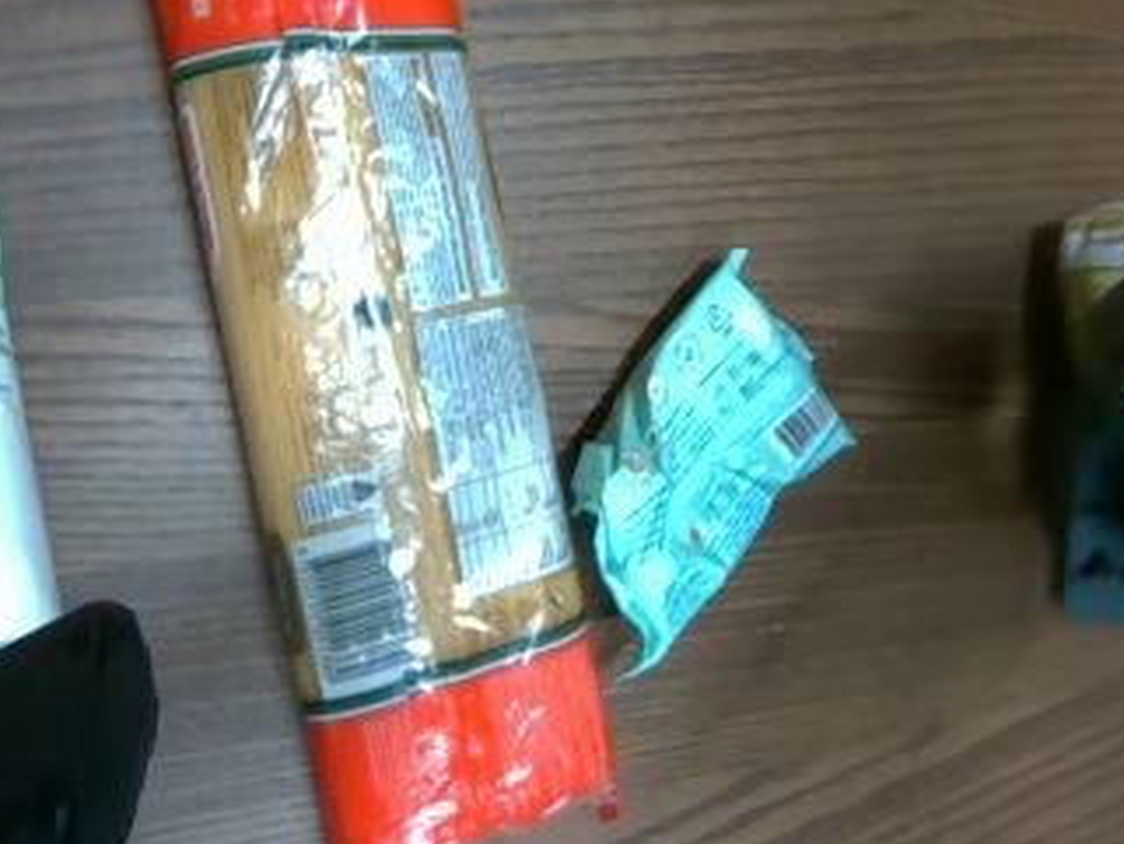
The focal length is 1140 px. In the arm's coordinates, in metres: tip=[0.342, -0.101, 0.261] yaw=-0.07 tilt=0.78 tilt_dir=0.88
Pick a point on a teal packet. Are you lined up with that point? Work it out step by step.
Teal packet: at (723, 425)
Where the gripper would land if lowered straight down: (270, 507)
Offset right in the picture ≈ 0.138 m
Offset up in the picture ≈ 0.025 m
Picture right, in the arm's axes = (cos(yaw), sin(yaw)) = (cos(-0.07), sin(-0.07)) = (0.998, -0.070)
Picture up, in the arm's axes = (-sin(yaw), cos(yaw)) = (0.070, 0.998)
Move = offset right × picture right + offset up × picture up = 0.138 × (0.998, -0.070) + 0.025 × (0.070, 0.998) = (0.139, 0.015) m
Goal = tip + move = (0.342, -0.101) + (0.139, 0.015) = (0.481, -0.086) m
Length of the move = √(0.139² + 0.015²) = 0.140 m
Lined up (within 0.02 m)? 0.140 ≥ 0.02, so no
